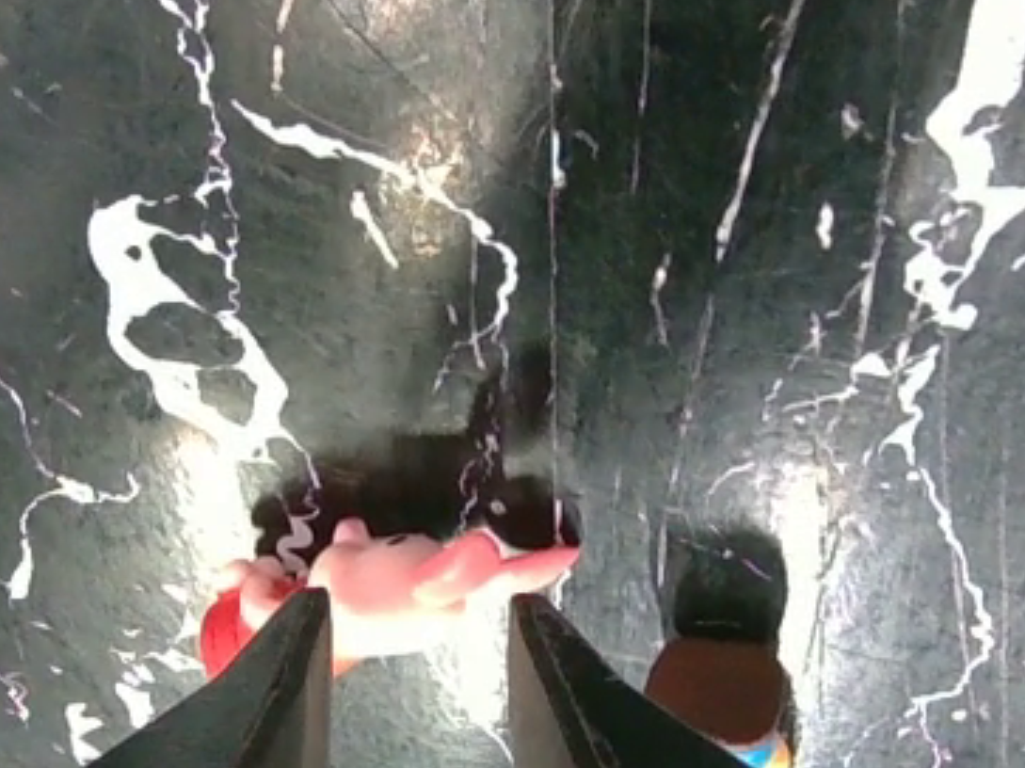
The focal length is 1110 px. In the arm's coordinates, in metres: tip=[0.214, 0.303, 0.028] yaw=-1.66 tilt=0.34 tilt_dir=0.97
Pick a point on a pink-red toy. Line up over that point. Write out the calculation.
Pink-red toy: pixel (379, 571)
Going straight down, the gripper lands at: (426, 594)
Offset right in the image ≈ -0.007 m
Offset up in the image ≈ 0.000 m
Image right, in the arm's axes = (cos(yaw), sin(yaw)) = (cos(-1.66), sin(-1.66)) = (-0.089, -0.996)
Image up, in the arm's axes = (-sin(yaw), cos(yaw)) = (0.996, -0.089)
Move = offset right × image right + offset up × image up = -0.007 × (-0.089, -0.996) + 0.000 × (0.996, -0.089) = (0.001, 0.007) m
Target = tip + move = (0.214, 0.303) + (0.001, 0.007) = (0.215, 0.310) m
Distance to move = √(0.001² + 0.007²) = 0.007 m
Lined up to begin with (within 0.02 m)? 0.007 < 0.02, so yes
